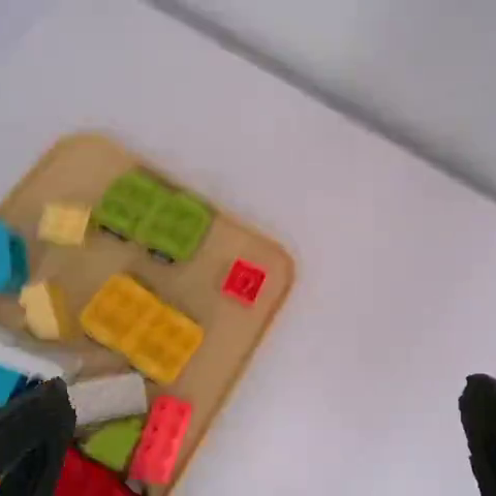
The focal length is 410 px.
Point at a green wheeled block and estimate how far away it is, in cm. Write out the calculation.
Pixel: (154, 215)
Edges: (106, 190), (202, 239)
Apparent span = √((202 − 106)² + (239 − 190)²) = 108 px
Real span ≈ 10.3 cm
Distance from the camera = focal length × real span ÷ apparent span = 410 × 10.3 ÷ 108 = 39.1 cm
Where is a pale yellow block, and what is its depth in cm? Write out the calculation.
Pixel: (64, 223)
Edges: (39, 221), (86, 226)
Apparent span = √((86 − 39)² + (226 − 221)²) = 47 px
Real span ≈ 4.4 cm
Distance from the camera = focal length × real span ÷ apparent span = 410 × 4.4 ÷ 47 = 38.4 cm
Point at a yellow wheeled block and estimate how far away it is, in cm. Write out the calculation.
Pixel: (142, 329)
Edges: (94, 295), (187, 361)
Apparent span = √((187 − 94)² + (361 − 295)²) = 114 px
Real span ≈ 9.9 cm
Distance from the camera = focal length × real span ÷ apparent span = 410 × 9.9 ÷ 114 = 35.6 cm
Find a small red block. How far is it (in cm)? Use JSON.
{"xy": [244, 280], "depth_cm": 37.0}
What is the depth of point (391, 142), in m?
0.457
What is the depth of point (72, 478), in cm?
29.6
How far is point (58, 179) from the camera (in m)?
0.402
